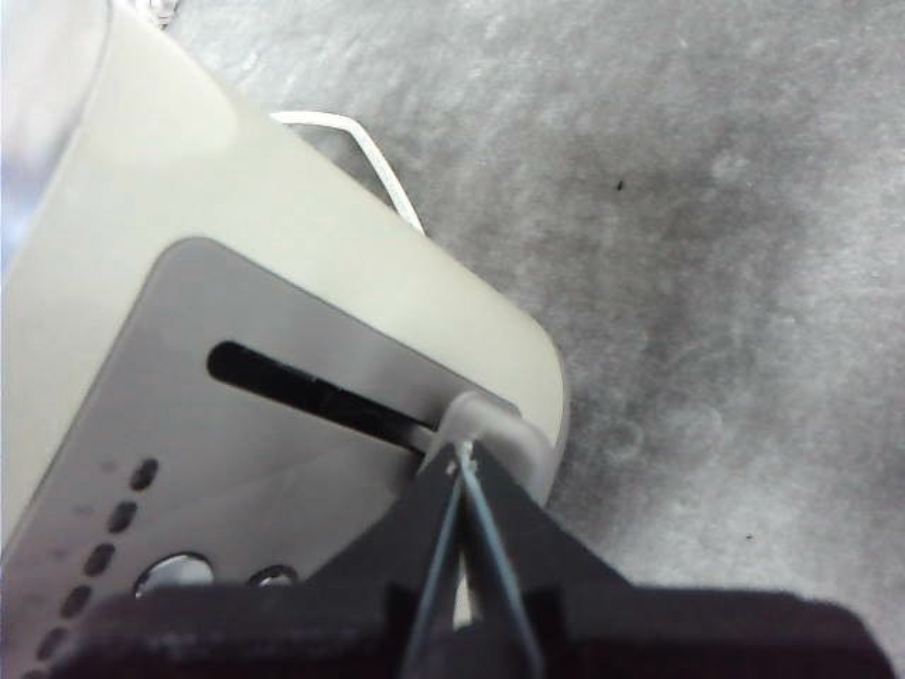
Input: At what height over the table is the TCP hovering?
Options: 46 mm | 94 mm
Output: 94 mm
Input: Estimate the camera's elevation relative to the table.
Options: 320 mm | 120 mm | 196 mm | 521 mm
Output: 196 mm
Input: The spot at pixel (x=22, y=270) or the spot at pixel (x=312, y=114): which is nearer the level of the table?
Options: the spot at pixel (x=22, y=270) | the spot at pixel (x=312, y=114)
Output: the spot at pixel (x=312, y=114)
